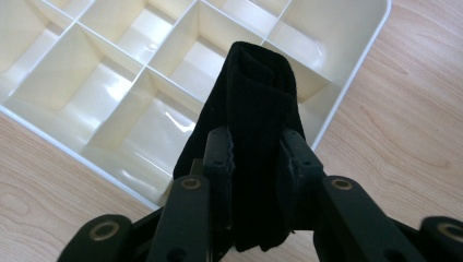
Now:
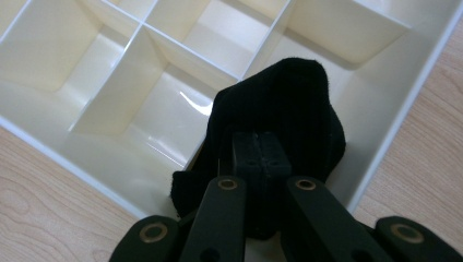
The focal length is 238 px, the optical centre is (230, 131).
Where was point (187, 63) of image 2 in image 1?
[176, 94]
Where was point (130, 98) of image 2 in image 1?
[128, 119]
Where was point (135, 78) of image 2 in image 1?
[135, 103]
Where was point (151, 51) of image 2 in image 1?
[148, 84]
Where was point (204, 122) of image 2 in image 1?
[186, 139]
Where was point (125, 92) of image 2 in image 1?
[126, 114]
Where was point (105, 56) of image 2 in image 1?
[105, 82]
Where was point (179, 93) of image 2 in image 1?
[165, 113]
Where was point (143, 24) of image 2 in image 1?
[146, 66]
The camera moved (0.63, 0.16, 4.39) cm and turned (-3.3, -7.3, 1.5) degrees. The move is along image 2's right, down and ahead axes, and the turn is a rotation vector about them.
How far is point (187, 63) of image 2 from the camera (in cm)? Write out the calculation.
Match in image 1: (176, 94)
Lens distortion: small
Corrected for the turn = (176, 94) rotated by (3.3, 7.3, -1.5) degrees = (206, 82)
Disparity in x = 206 - 187 = 19 px
Pixels from centre = 206 - 230 = -24 px
Depth = (focal length · move right - pixels from centre · move ahead) / disparity = (238 · 0.63 - (-24) · 4.39) / 19 = (149.94 - (-105.36)) / 19 = 255.3 / 19 = 13.4 cm
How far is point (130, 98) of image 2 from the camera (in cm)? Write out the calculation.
Match in image 1: (128, 119)
Lens distortion: small
Corrected for the turn = (128, 119) rotated by (3.3, 7.3, -1.5) degrees = (161, 108)
Disparity in x = 161 - 130 = 31 px
Pixels from centre = 161 - 230 = -69 px
Depth = (focal length · move right - pixels from centre · move ahead) / disparity = (238 · 0.63 - (-69) · 4.39) / 31 = (149.94 - (-302.91)) / 31 = 452.85 / 31 = 14.6 cm
